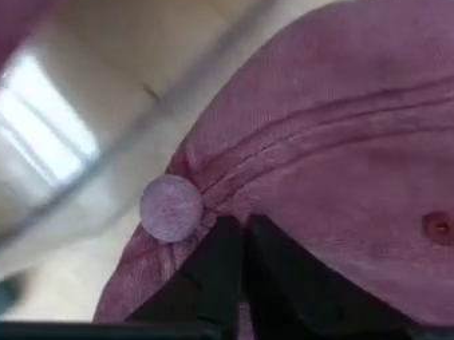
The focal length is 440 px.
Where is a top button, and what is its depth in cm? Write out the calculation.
Position in the image: (169, 208)
Endpoints: (171, 174), (171, 242)
Apparent size = 242 - 174 = 68 px
Actual size ≈ 1.7 cm
Distance from the camera = focal length × actual size / apparent size = 440 × 1.7 / 68 = 11.0 cm
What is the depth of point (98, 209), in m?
0.17
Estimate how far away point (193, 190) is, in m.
0.11
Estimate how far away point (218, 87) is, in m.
0.17
